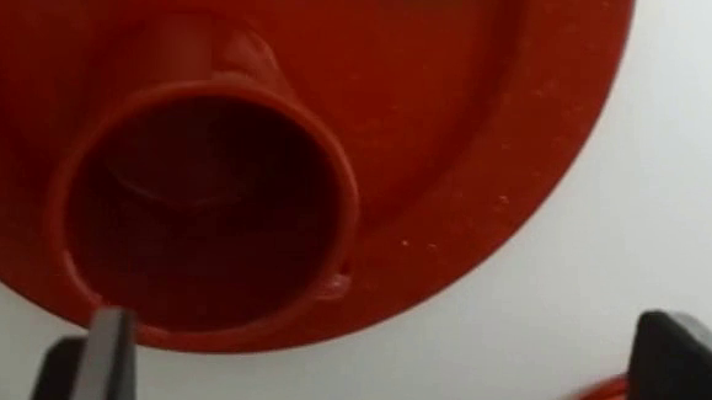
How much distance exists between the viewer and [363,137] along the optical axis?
13.56 inches

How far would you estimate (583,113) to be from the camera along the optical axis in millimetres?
350

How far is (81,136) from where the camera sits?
0.230 m

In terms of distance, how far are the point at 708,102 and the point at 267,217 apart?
183 mm

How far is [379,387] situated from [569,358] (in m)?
0.086

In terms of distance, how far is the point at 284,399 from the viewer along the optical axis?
402mm

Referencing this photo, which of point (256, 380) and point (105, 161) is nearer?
point (105, 161)

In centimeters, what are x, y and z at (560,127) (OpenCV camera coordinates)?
(7.3, -2.6, 35.0)

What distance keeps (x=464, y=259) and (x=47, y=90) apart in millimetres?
173

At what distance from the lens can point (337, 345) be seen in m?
0.397

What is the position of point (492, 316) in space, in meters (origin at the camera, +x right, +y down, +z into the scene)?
(0.058, 0.051, 0.405)

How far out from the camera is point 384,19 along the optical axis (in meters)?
0.328

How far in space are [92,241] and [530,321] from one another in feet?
0.706

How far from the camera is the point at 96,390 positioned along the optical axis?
123 mm

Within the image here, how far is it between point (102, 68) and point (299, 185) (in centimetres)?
7.7

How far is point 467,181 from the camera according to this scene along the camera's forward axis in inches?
13.92

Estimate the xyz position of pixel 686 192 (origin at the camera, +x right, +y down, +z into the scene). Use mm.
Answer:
(132, -2, 396)

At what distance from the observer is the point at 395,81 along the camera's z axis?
338mm

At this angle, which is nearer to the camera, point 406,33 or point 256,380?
point 406,33

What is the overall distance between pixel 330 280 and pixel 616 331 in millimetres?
203

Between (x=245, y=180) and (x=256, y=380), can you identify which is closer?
(x=245, y=180)
